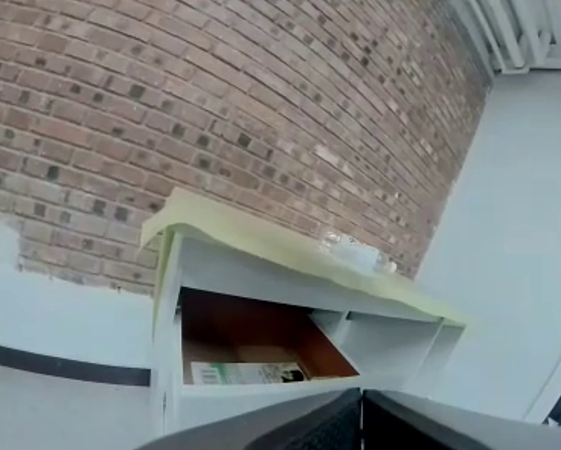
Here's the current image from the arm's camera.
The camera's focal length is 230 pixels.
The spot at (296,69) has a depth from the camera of 85.2 cm.
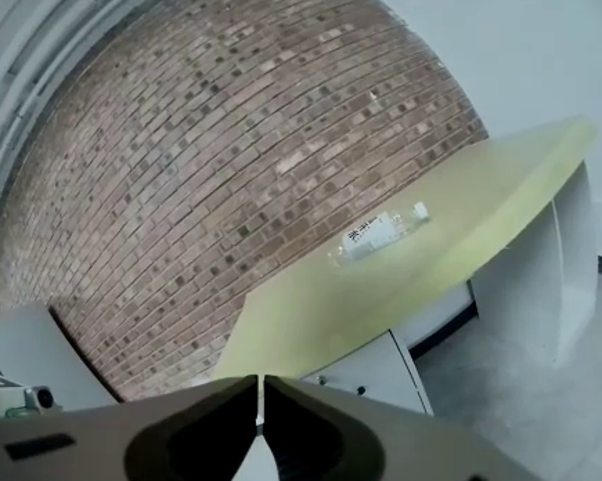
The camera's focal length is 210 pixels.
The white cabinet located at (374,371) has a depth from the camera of 35.3 cm.
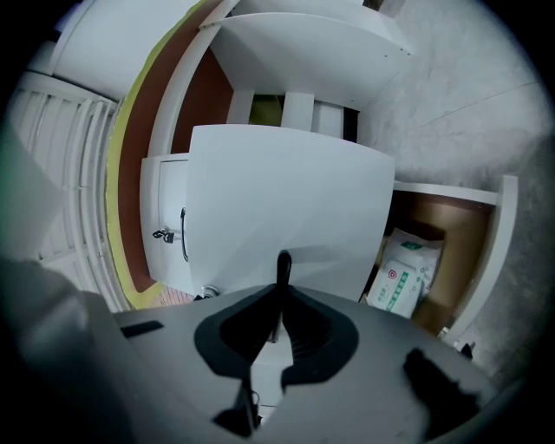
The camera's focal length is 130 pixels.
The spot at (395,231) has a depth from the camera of 22.0 cm.
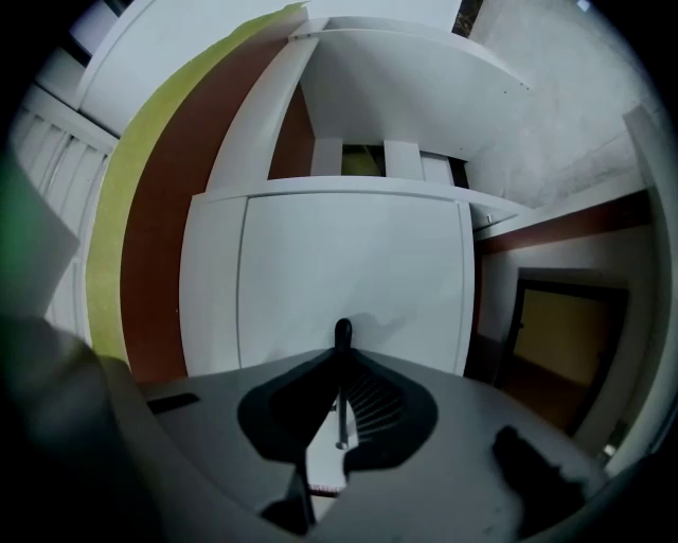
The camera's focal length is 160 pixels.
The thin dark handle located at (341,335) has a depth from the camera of 11.1 cm.
